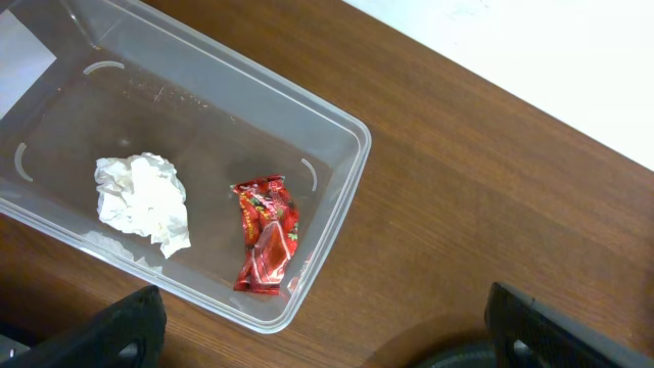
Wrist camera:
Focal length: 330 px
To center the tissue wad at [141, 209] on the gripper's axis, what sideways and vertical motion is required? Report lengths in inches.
6.6 inches to the left and 3.0 inches down

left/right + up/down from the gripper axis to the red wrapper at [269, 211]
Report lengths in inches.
2.3 inches to the left and 3.6 inches down

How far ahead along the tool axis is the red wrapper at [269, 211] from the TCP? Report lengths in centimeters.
approximately 20.7 centimeters

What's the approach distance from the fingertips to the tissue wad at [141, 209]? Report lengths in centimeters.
approximately 18.4 centimeters

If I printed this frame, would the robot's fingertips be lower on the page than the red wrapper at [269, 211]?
yes

